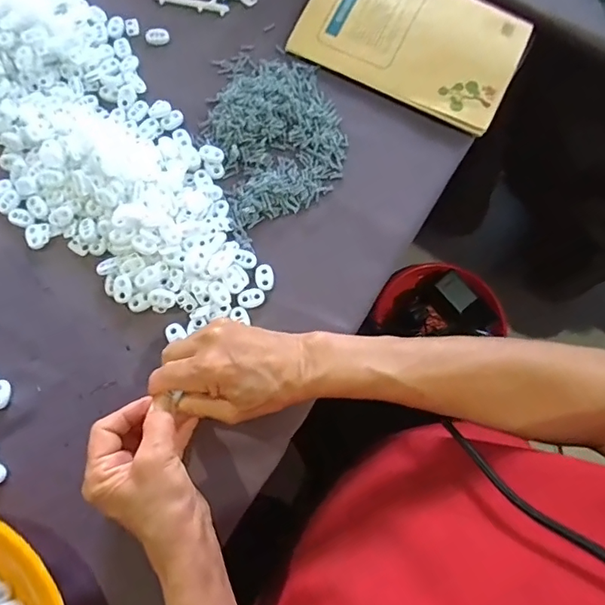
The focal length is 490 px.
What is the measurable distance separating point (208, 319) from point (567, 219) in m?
0.59

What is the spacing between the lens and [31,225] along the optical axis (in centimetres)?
42.2

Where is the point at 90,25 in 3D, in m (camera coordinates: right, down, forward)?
(-0.208, -0.272, 0.469)

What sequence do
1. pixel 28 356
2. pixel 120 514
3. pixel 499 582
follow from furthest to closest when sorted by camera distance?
pixel 28 356
pixel 120 514
pixel 499 582

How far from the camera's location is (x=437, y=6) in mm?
472

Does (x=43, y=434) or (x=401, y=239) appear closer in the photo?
(x=43, y=434)

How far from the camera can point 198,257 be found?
0.41 metres

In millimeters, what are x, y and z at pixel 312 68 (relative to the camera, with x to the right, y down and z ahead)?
(9, -230, 471)

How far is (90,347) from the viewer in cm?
40.1

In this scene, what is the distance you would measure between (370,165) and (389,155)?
0.02 meters

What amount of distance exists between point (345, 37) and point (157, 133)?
20.6 centimetres

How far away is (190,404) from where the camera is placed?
1.187ft

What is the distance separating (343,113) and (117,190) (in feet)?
0.72

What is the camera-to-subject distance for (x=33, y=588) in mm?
333

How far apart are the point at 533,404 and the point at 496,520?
7.9cm

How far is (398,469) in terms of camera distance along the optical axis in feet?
1.27

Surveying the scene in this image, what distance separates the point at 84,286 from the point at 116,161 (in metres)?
0.11

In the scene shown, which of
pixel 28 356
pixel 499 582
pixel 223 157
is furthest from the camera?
pixel 223 157

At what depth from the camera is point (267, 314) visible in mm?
415

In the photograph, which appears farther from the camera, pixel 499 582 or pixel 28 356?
pixel 28 356

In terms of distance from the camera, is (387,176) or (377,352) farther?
(387,176)

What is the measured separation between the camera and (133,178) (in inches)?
16.28

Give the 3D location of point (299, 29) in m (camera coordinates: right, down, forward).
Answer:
(-0.003, -0.270, 0.473)
